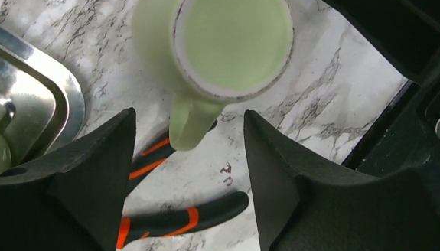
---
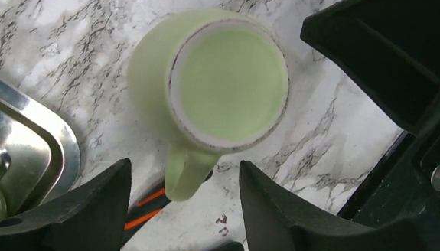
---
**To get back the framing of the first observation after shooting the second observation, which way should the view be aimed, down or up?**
Down

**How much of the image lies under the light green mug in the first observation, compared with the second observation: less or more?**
More

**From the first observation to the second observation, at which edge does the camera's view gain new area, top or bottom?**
Top

